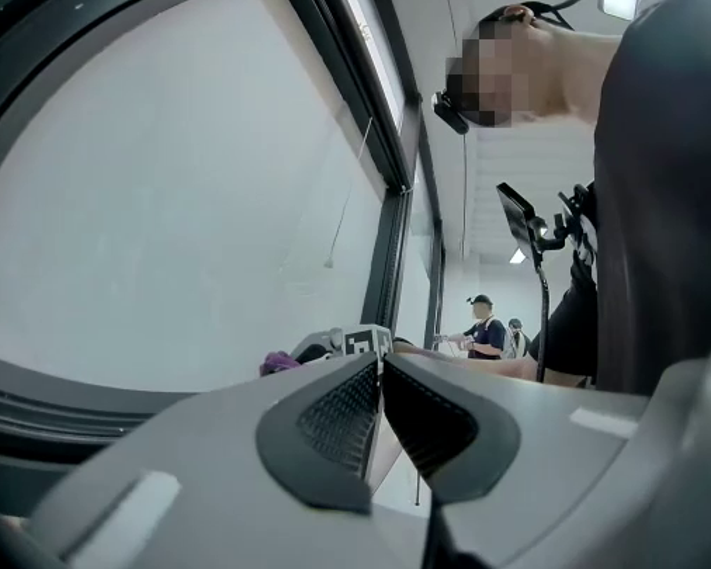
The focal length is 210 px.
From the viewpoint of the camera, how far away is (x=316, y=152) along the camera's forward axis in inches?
17.29

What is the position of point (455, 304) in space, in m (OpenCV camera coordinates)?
(1.682, 0.365, 3.353)

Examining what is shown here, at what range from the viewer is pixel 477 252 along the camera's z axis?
3.42m

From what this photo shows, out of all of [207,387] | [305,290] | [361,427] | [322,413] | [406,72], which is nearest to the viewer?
[322,413]

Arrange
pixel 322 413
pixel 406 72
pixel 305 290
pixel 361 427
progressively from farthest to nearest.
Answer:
pixel 406 72, pixel 305 290, pixel 361 427, pixel 322 413

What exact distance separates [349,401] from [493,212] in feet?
10.23

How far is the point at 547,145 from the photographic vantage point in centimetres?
122.5

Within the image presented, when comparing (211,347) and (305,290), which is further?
(305,290)

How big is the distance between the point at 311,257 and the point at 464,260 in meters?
3.60

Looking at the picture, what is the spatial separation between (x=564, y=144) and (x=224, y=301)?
8.461 ft

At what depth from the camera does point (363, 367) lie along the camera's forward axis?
0.10m

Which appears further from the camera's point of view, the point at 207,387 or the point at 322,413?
the point at 207,387

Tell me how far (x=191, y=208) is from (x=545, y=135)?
2413 millimetres

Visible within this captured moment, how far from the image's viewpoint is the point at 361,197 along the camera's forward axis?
67.4 centimetres

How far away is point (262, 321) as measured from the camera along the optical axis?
37.1 cm

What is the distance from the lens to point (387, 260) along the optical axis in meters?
0.79

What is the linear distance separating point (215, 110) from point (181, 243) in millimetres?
198

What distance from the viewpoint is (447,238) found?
3040mm

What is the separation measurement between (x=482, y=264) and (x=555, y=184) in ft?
6.46

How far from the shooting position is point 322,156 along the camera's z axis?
0.46 meters

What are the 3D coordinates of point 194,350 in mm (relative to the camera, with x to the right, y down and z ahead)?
(-222, 96, 261)

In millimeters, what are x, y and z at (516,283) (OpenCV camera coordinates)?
(2848, 50, 3174)
